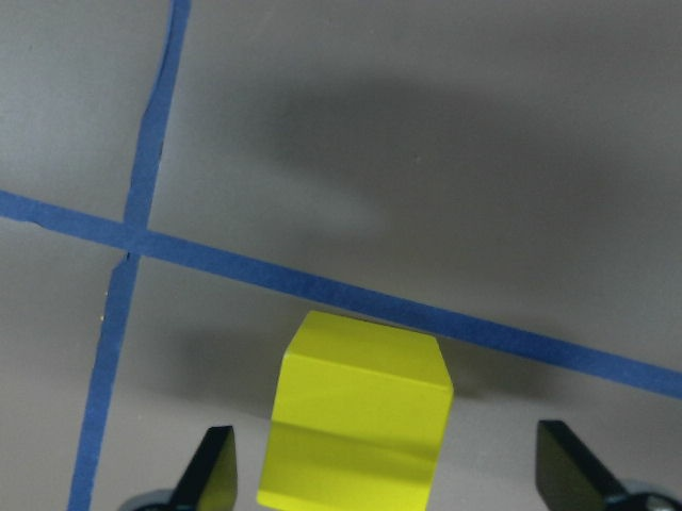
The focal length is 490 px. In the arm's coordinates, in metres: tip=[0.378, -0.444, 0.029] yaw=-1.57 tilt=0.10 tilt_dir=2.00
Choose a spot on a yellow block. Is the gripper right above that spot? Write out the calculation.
Yellow block: at (357, 421)
Where the gripper would land: (382, 433)
Gap right in the image ≈ -0.006 m
Gap up in the image ≈ 0.015 m
Image right, in the arm's axes = (cos(yaw), sin(yaw)) = (cos(-1.57), sin(-1.57)) = (0.001, -1.000)
Image up, in the arm's axes = (-sin(yaw), cos(yaw)) = (1.000, 0.001)
Move = gap right * image right + gap up * image up = -0.006 * (0.001, -1.000) + 0.015 * (1.000, 0.001) = (0.015, 0.006) m
Goal = tip + move = (0.378, -0.444) + (0.015, 0.006) = (0.393, -0.438) m
Length of the move = sqrt(0.015^2 + 0.006^2) = 0.016 m
Lined up (within 0.02 m)? 0.016 < 0.02, so yes
